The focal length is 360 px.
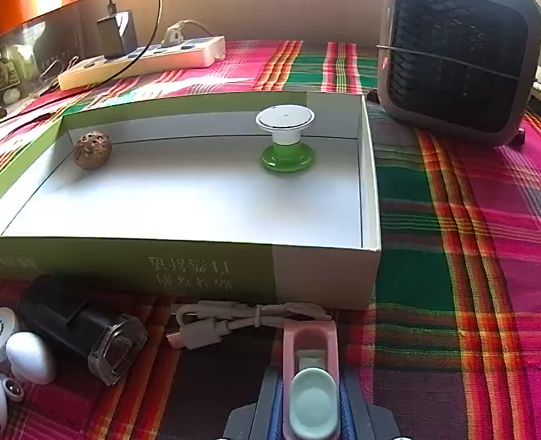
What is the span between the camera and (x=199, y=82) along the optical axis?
1.202ft

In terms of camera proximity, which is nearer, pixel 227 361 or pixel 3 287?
pixel 227 361

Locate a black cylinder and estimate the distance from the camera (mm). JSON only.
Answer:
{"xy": [85, 331], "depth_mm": 120}

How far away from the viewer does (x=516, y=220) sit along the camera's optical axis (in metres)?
0.18

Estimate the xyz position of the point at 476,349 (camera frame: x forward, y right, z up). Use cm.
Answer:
(12.2, 8.3, -4.9)

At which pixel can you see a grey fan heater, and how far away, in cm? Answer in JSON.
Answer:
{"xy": [460, 62], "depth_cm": 20.6}

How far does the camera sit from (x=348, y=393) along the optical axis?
0.09 metres

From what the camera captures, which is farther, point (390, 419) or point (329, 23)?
point (329, 23)

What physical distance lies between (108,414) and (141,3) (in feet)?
2.23

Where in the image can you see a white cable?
[245,322]

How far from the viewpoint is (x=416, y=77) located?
23.4 cm

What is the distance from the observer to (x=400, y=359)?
0.405 feet

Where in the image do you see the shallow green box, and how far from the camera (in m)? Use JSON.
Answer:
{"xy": [168, 260], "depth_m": 0.136}

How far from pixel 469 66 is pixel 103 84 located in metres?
0.44

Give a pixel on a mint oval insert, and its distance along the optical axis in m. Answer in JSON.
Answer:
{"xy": [311, 393], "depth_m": 0.098}

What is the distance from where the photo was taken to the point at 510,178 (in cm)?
21.4

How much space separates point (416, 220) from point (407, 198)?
0.066 feet

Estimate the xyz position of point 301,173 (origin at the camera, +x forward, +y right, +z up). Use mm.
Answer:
(216, 18, 28)

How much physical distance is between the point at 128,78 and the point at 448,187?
0.42 metres

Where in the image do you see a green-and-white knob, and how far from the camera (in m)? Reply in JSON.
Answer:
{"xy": [286, 139], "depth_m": 0.209}

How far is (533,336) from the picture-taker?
0.12 metres

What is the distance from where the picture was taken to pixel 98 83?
1.492 feet

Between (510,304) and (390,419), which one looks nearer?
(390,419)
